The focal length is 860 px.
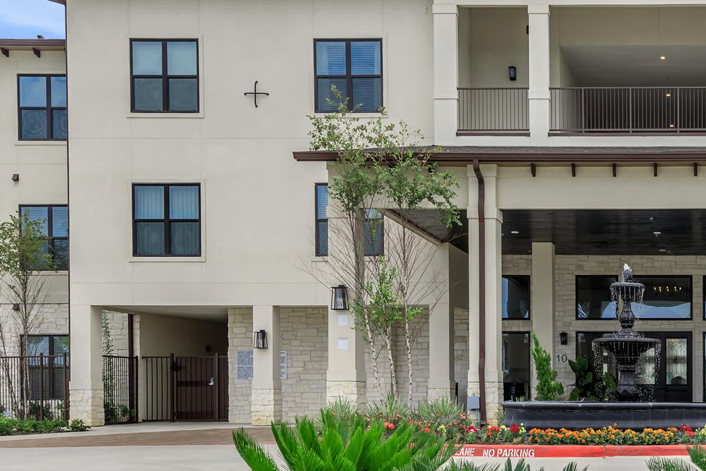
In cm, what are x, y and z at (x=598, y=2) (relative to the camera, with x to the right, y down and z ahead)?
(568, -535, 1996)

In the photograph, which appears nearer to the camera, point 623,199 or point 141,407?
point 623,199

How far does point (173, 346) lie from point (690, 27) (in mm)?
17049

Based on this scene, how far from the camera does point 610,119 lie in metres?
23.3

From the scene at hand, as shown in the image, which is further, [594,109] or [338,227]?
[594,109]

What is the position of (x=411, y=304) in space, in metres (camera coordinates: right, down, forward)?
(1.42, 1.66, 20.60)

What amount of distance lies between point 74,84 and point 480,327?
1205 cm

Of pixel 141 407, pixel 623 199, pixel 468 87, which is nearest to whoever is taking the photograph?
pixel 623 199

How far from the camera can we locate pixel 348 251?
1858cm

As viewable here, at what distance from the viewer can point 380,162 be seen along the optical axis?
56.7 ft

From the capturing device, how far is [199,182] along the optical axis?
21.6 metres

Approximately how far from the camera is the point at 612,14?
2127cm

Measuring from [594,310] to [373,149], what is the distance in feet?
30.6

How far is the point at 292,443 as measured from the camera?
212 inches

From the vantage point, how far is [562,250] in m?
23.3

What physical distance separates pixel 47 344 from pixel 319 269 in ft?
26.5

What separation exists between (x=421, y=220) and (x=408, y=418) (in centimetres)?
542

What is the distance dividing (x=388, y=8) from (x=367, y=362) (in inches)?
343

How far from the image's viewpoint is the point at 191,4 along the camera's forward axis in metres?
22.0

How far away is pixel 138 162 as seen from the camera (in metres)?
21.9

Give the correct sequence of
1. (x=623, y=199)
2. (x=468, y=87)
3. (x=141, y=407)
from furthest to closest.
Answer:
(x=141, y=407), (x=468, y=87), (x=623, y=199)

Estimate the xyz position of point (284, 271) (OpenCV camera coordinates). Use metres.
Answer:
(-1.68, 0.89, 21.21)
